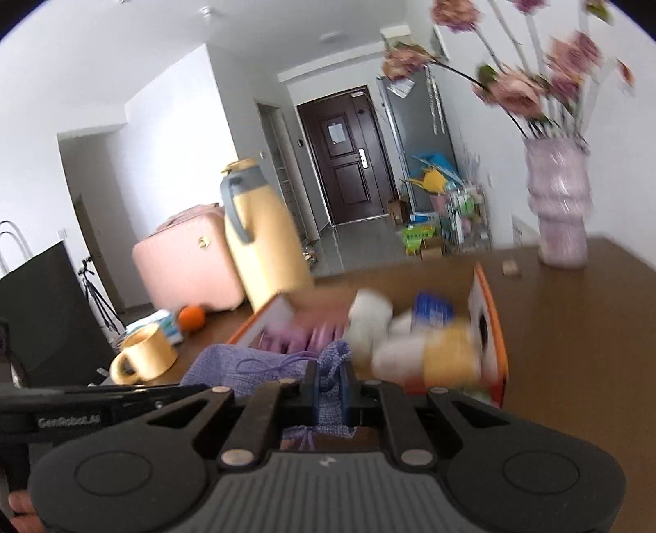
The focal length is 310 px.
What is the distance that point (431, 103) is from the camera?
2.42 m

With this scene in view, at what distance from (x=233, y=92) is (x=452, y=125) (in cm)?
223.8

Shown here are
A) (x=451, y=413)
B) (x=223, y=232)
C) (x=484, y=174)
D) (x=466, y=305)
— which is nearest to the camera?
(x=451, y=413)

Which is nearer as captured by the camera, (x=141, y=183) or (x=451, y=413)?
(x=451, y=413)

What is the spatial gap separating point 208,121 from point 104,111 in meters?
1.45

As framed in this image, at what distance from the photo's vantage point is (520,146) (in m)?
1.00

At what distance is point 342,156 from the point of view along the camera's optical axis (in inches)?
177.27

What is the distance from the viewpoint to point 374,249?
3.38 metres

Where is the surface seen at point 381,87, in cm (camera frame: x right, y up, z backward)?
(51.8, 203.4, -247.0)

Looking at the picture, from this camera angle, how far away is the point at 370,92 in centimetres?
390.3

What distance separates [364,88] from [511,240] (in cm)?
382.4

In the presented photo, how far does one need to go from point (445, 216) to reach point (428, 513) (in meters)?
2.52

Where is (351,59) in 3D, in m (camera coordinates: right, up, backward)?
(0.325, 3.424, -3.467)

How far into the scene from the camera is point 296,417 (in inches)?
3.70

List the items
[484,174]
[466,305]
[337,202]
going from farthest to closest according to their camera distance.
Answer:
1. [337,202]
2. [484,174]
3. [466,305]

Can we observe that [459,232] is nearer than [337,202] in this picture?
Yes

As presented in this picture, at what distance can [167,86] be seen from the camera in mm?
2361

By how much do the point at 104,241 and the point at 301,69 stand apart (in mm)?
3877

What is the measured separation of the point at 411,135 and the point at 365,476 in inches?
124.68

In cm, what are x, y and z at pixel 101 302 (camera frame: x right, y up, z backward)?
(-208.6, -7.2, -222.4)

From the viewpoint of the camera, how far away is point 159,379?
496mm

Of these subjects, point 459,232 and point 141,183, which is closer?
point 459,232

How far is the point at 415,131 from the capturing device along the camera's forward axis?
8.617 feet
